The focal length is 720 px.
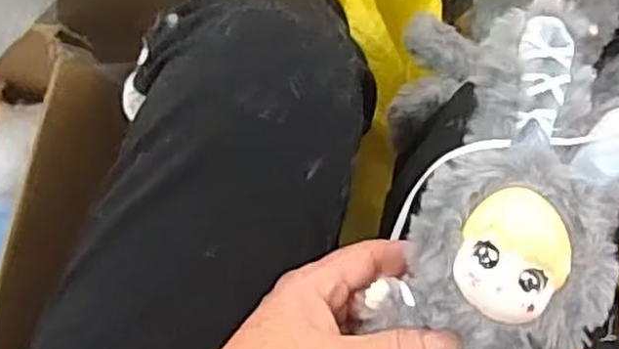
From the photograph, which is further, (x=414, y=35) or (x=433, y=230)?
(x=414, y=35)

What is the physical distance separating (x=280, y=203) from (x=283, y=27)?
3.10 inches

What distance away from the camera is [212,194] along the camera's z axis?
1.078 ft

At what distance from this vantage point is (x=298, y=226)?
0.342m

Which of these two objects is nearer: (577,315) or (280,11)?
(577,315)

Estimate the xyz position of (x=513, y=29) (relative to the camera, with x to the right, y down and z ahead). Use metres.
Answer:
(0.101, -0.072, 0.352)

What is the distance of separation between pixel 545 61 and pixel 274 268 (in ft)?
0.553

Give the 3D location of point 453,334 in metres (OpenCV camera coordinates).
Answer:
(0.063, 0.071, 0.311)

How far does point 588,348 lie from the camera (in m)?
0.309

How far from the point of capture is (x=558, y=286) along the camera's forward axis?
30.6 centimetres

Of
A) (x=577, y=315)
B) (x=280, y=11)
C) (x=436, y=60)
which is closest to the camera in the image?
(x=577, y=315)

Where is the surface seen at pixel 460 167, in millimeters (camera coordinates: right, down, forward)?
(70, -3, 329)

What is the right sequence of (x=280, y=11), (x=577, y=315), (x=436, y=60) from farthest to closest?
(x=436, y=60)
(x=280, y=11)
(x=577, y=315)

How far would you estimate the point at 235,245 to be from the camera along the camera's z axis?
1.085ft

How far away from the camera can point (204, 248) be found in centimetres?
33.3

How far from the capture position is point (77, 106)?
51.8 centimetres

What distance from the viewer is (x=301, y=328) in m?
0.309

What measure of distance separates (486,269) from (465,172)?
47mm

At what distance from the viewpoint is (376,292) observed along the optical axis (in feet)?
1.030

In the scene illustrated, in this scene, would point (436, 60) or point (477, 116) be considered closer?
point (477, 116)

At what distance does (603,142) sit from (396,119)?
162 mm

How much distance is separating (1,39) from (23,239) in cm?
12.6

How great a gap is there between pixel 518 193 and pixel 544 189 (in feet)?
0.039
